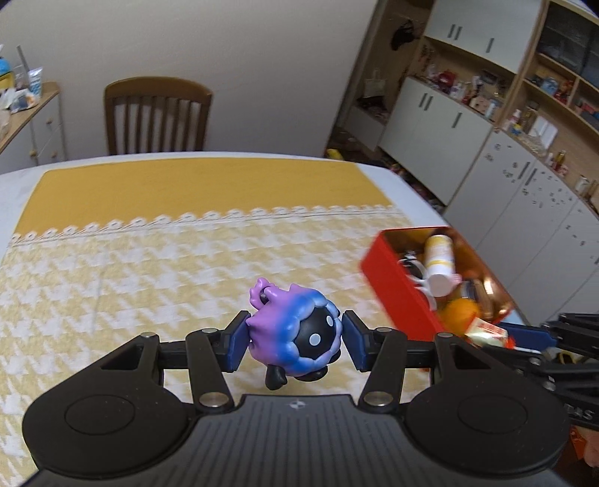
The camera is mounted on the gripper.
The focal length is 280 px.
Estimate the depth separation of the surface at (535, 253) relative to the surface at (268, 59). Measure in meters.
Answer: Approximately 0.42 meters
Looking from the camera, how much further away is the surface at (394, 97) than the surface at (189, 42)? Measure in meters.
Answer: Approximately 1.77 meters
Give the depth of the surface at (441, 103) relative to the camera. Measure in meters.
Answer: Approximately 1.84 meters
How far would I have to move to get from the surface at (268, 59) to the surface at (441, 103) in a straight line? Measure in meters.
Answer: Approximately 1.63 meters
So how far away from us is the surface at (174, 161) in this picture? Measure in meters.
Answer: Approximately 0.45 meters
